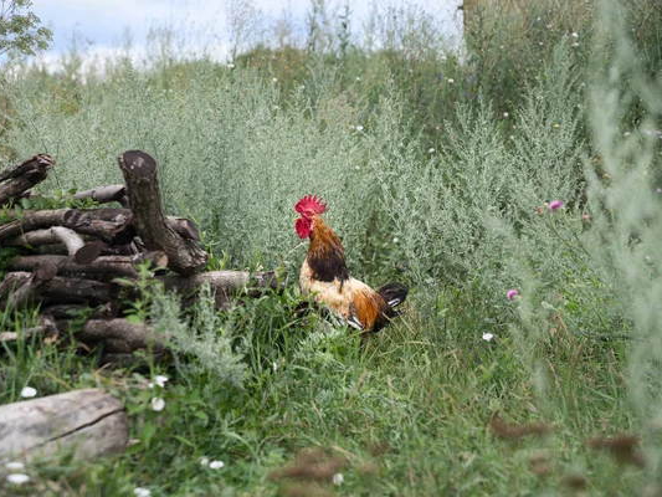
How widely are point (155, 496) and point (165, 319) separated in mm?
621

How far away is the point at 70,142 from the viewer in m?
4.83

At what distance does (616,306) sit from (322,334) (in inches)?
52.2

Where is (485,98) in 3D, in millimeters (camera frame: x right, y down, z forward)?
(1423, -1383, 6980)

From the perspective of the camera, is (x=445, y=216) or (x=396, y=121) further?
(x=396, y=121)

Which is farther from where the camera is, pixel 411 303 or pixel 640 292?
pixel 411 303

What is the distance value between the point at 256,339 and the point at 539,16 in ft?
19.7

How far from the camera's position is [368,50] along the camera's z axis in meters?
9.88

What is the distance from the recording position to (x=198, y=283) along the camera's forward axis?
135 inches

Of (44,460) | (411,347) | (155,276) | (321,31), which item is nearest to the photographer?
(44,460)

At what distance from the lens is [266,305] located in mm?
3634

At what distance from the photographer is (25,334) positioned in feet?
9.97

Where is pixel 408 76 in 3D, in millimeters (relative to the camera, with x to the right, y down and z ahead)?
(759, -1696, 7435)

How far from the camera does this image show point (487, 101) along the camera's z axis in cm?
703

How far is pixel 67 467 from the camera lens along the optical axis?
244cm

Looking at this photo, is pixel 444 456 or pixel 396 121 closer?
pixel 444 456

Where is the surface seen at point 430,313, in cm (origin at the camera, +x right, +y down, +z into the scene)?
(55, 36, 417)

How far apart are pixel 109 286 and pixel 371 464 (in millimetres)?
1402

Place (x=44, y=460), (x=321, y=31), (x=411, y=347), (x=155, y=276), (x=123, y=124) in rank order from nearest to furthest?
(x=44, y=460) → (x=155, y=276) → (x=411, y=347) → (x=123, y=124) → (x=321, y=31)

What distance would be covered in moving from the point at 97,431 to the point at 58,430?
13cm

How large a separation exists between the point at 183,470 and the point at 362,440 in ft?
2.38

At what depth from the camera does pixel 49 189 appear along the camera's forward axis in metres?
4.61

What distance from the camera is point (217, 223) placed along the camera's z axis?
4677 mm
